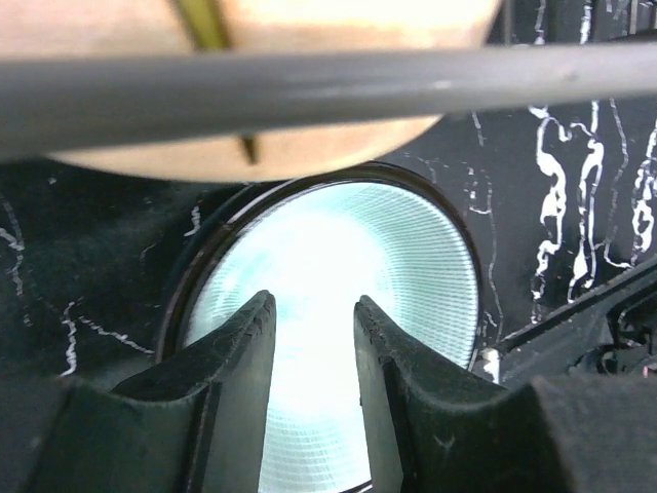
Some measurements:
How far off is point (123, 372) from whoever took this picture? 7.1 inches.
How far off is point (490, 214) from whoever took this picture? 10.3 inches.
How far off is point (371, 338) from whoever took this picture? 4.1 inches.
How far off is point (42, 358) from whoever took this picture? 6.5 inches.
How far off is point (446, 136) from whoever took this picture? 9.2 inches.
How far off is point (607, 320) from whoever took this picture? 13.9 inches.
